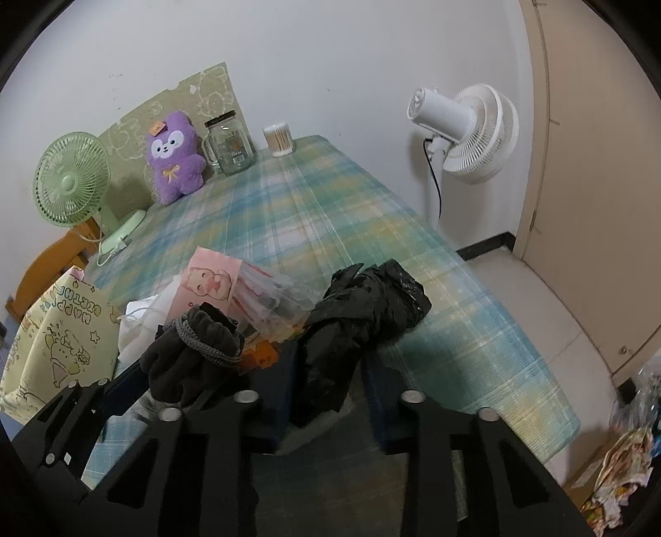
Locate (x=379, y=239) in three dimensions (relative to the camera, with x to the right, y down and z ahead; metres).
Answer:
(0.045, -0.041, 0.224)

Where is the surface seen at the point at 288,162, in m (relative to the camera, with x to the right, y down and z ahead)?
(-0.077, -0.239, 0.450)

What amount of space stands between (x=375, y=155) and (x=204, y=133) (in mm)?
480

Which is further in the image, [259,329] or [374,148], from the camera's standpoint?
[374,148]

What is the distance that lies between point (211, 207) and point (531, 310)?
1208mm

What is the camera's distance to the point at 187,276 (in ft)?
0.54

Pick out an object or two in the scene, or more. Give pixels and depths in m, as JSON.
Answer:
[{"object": "pink card", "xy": [207, 285], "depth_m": 0.165}, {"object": "plastic packets", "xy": [269, 298], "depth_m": 0.171}, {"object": "table", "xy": [322, 215], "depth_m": 0.274}]

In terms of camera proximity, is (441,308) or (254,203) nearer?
(441,308)

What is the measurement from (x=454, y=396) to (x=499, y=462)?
0.08 m

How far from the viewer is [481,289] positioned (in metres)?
0.16

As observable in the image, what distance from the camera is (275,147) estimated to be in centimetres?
48.8

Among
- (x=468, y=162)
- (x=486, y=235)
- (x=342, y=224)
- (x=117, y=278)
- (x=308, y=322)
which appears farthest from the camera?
(x=486, y=235)

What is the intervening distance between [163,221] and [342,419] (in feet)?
1.64

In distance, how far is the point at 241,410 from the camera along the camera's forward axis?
6.8 centimetres

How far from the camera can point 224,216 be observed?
34.5cm

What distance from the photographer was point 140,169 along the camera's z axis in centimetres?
49.9

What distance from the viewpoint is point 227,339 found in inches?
4.64

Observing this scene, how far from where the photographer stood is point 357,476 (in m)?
0.10
